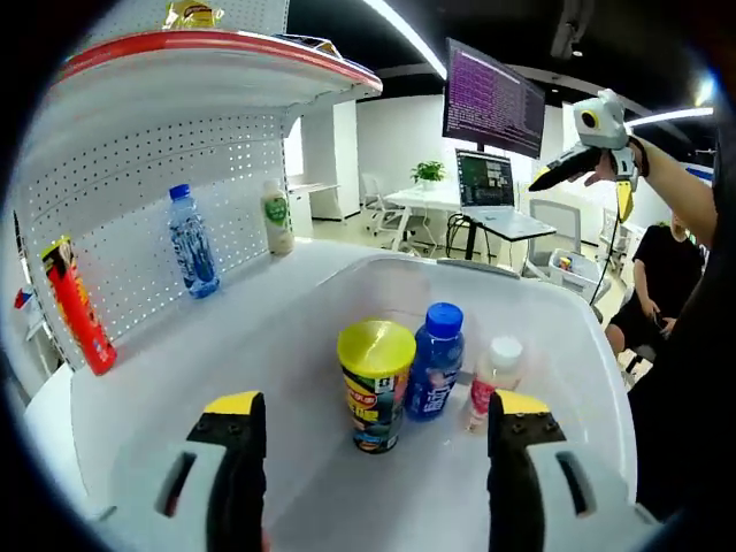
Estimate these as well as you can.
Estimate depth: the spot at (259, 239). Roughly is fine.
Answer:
~0.55 m
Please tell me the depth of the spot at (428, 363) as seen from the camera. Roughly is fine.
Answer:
~0.25 m
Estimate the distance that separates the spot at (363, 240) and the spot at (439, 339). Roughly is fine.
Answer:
~3.16 m
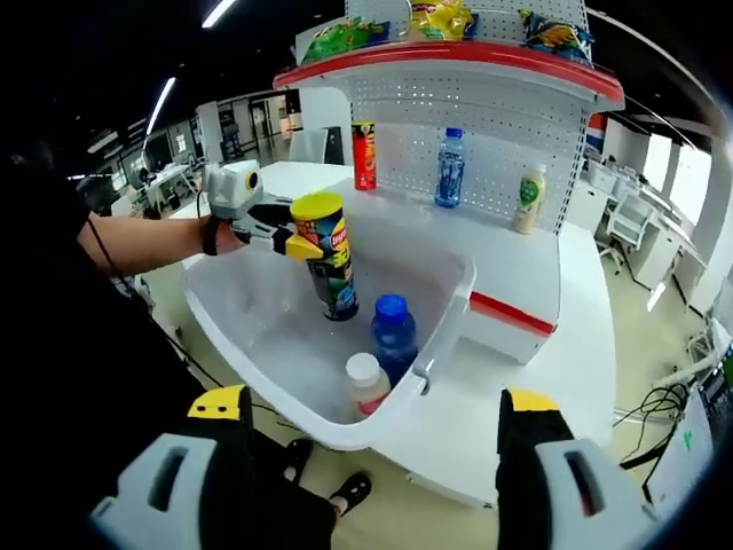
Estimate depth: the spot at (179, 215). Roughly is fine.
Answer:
~1.21 m
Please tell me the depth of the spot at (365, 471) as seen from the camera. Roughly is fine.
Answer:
~0.81 m
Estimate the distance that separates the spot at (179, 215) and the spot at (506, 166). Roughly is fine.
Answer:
~1.84 m
